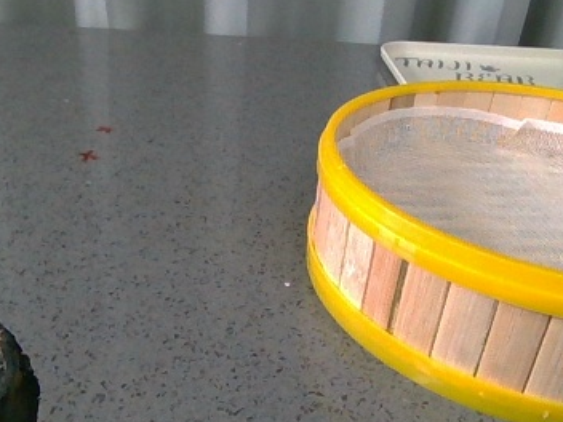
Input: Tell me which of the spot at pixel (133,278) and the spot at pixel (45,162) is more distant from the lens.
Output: It's the spot at pixel (45,162).
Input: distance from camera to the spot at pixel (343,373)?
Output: Its depth is about 0.261 metres.
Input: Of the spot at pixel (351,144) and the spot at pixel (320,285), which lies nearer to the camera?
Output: Closer: the spot at pixel (320,285)
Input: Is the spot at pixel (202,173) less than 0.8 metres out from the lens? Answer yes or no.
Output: Yes
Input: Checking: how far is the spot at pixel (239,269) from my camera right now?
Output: That's 0.320 metres.
